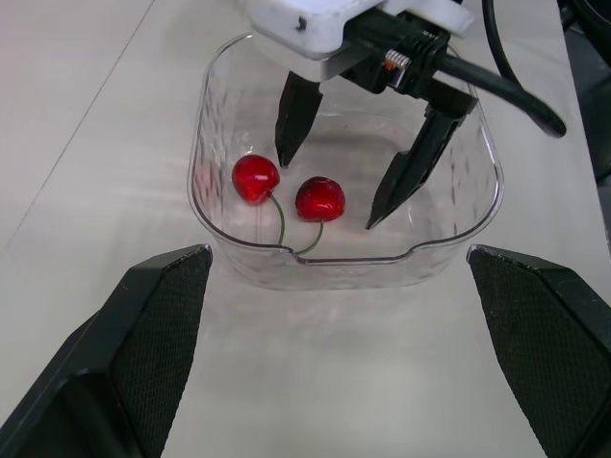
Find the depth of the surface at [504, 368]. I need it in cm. about 8 cm
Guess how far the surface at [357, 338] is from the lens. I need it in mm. about 217 mm
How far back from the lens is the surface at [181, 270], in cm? about 8 cm
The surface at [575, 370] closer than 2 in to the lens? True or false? false
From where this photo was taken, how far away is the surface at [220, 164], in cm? about 26 cm
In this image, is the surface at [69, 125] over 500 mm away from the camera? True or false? false
